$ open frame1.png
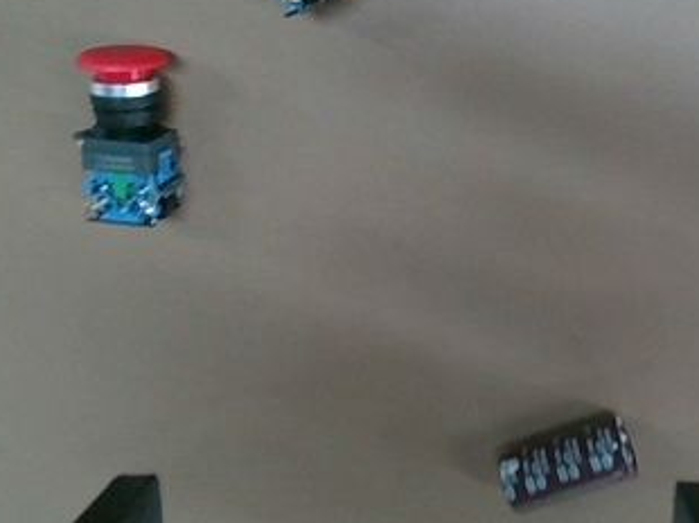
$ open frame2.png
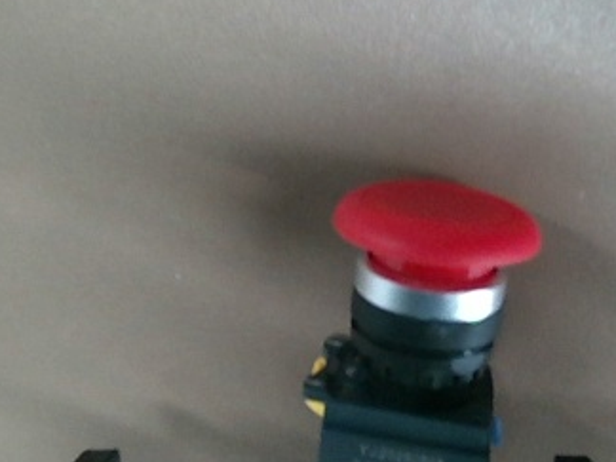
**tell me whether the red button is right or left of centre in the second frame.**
right

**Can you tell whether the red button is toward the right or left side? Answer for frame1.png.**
left

